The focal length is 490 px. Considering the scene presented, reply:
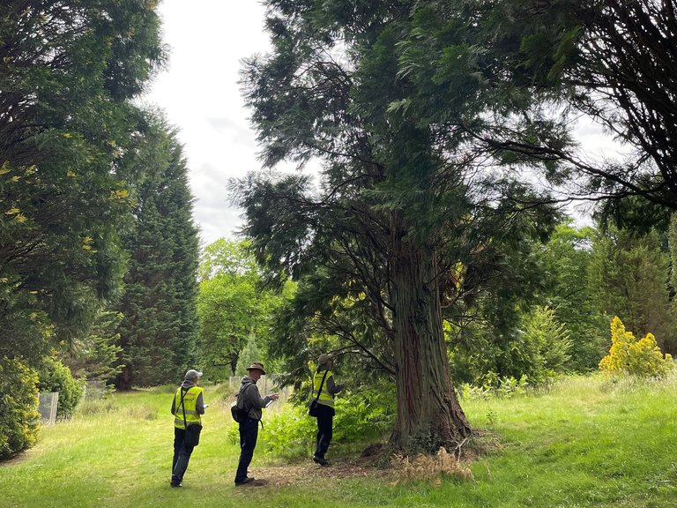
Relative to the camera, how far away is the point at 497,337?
9039 millimetres

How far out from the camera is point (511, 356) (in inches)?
600

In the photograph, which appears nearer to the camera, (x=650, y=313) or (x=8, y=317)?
(x=8, y=317)

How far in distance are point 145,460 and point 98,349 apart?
46.5 feet

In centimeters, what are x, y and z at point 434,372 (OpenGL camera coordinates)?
(146, -181, -751)

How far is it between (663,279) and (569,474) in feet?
73.0

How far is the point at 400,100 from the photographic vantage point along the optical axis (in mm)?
5527

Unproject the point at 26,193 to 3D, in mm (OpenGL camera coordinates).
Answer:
(-4339, 841, -6836)

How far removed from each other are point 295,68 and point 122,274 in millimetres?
4858

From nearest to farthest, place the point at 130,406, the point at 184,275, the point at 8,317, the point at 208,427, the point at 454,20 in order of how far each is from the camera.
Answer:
1. the point at 454,20
2. the point at 8,317
3. the point at 208,427
4. the point at 130,406
5. the point at 184,275

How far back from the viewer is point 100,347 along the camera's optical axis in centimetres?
2212

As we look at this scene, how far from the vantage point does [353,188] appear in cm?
867

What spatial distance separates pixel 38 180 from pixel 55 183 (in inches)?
9.7

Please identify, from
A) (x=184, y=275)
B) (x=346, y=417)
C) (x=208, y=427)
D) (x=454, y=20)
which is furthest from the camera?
(x=184, y=275)

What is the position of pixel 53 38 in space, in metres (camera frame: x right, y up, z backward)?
(-4.34, 3.28, -7.47)

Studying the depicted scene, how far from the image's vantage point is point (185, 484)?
7457 millimetres

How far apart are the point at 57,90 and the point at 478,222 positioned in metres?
6.06

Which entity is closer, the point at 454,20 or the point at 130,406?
the point at 454,20

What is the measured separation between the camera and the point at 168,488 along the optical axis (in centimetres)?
706

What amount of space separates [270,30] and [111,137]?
333cm

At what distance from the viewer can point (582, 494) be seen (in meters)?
5.05

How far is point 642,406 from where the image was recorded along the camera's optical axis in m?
8.29
